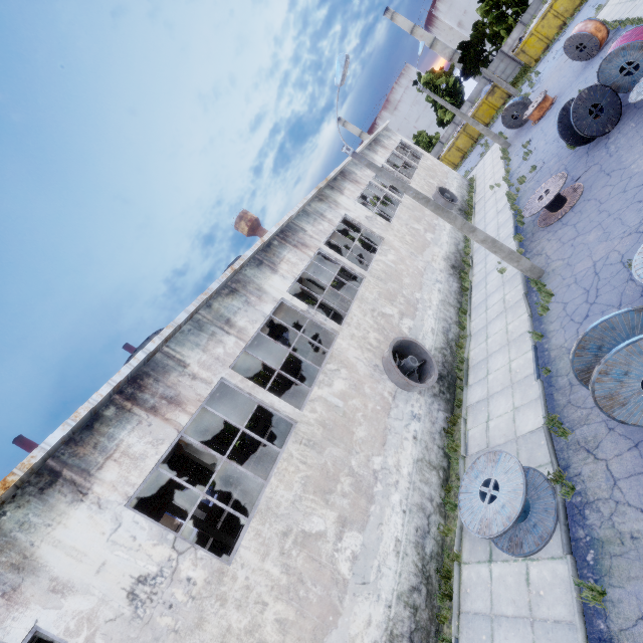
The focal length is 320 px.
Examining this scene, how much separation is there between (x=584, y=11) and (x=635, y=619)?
4456 cm

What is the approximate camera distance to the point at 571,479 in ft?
23.2

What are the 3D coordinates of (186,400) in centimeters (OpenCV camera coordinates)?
(-365, 213, 870)

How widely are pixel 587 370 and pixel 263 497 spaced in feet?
25.7

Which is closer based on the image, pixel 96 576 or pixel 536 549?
pixel 96 576

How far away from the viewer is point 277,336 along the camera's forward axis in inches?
893

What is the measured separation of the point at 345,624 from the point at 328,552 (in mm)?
1379

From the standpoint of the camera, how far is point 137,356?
842 cm

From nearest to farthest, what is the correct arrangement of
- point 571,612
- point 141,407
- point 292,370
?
point 571,612 < point 141,407 < point 292,370

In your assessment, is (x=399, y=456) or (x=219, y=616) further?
(x=399, y=456)

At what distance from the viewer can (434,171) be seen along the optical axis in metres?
29.0

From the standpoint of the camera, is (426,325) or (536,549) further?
(426,325)

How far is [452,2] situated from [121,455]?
285 feet

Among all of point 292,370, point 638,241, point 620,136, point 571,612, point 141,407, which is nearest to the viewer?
point 571,612

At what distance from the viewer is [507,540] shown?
756cm

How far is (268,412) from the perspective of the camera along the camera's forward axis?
28844 millimetres

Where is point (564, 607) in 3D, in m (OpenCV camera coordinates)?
(4.47, 5.26, 5.92)

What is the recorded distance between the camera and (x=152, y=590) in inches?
249

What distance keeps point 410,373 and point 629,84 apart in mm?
15103

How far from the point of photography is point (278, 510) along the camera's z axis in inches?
316

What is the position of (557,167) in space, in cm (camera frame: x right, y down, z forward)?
(1197, -783, 1633)

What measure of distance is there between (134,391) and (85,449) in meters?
1.59

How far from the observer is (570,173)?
14766 millimetres
